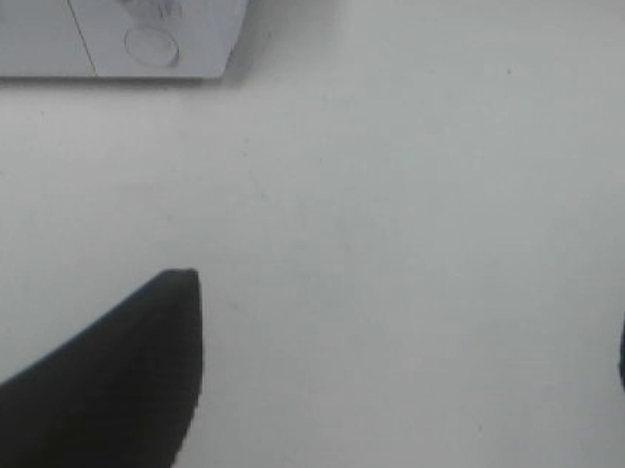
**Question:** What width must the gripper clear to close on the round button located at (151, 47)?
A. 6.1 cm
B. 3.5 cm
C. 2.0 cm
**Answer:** B. 3.5 cm

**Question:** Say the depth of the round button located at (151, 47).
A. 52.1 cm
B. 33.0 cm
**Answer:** A. 52.1 cm

